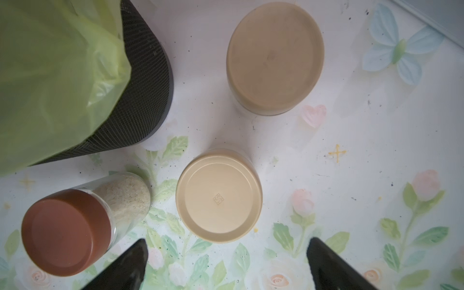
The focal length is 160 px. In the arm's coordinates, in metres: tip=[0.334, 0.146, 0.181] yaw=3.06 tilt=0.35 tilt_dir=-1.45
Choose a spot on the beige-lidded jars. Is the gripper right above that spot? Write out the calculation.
Beige-lidded jars: pixel (218, 196)
Spot straight below the gripper: (233, 200)
Gap right in the image ≈ -0.014 m
Gap up in the image ≈ 0.003 m
Image right, in the arm's axes = (cos(yaw), sin(yaw)) = (cos(3.06), sin(3.06)) = (-0.997, 0.082)
Image up, in the arm's axes = (-sin(yaw), cos(yaw)) = (-0.082, -0.997)
Move = gap right × image right + gap up × image up = -0.014 × (-0.997, 0.082) + 0.003 × (-0.082, -0.997) = (0.014, -0.004) m
Goal = tip + move = (0.334, 0.146) + (0.014, -0.004) = (0.348, 0.142) m
Distance to move = √(0.014² + (-0.004)²) = 0.015 m
Lined up (within 0.02 m)? 0.015 < 0.02, so yes
